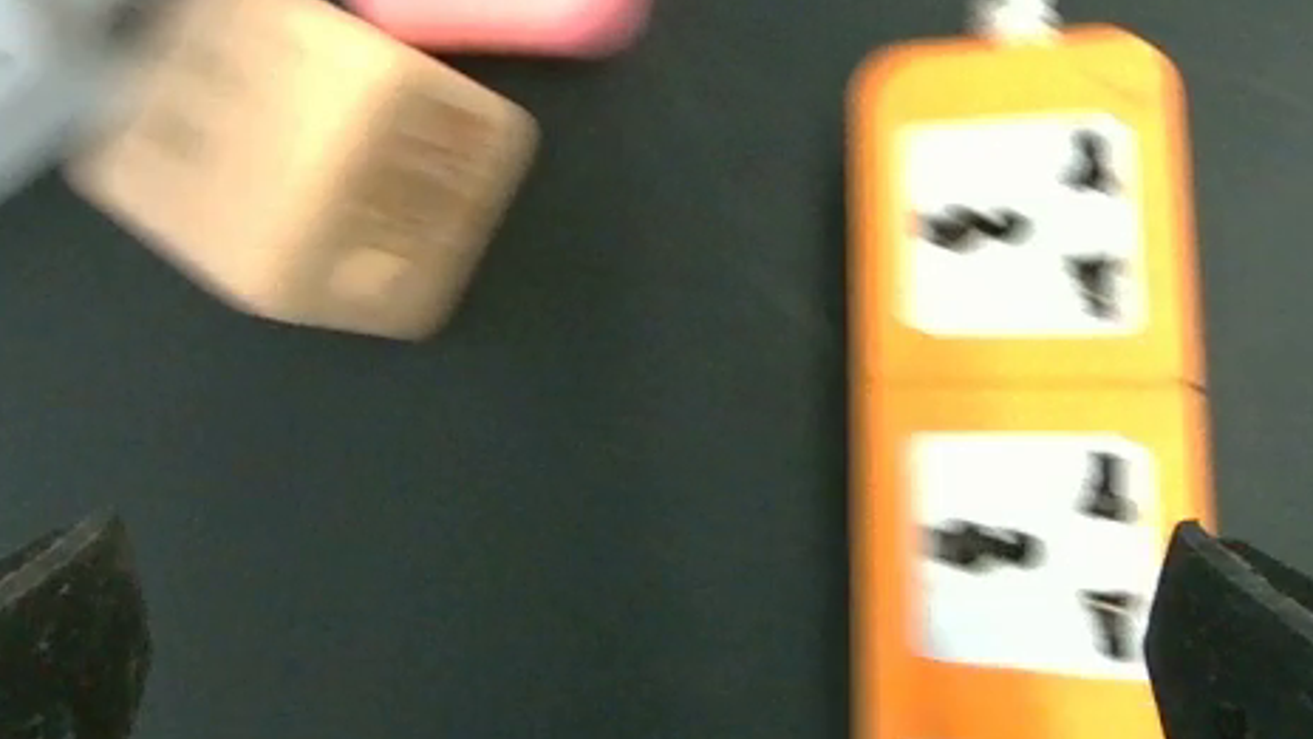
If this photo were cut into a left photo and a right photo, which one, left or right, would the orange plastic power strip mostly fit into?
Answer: right
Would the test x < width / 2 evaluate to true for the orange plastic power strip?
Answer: no
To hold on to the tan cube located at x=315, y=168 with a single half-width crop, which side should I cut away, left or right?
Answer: right
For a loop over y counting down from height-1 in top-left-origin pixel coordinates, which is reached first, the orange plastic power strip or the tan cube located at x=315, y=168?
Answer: the orange plastic power strip
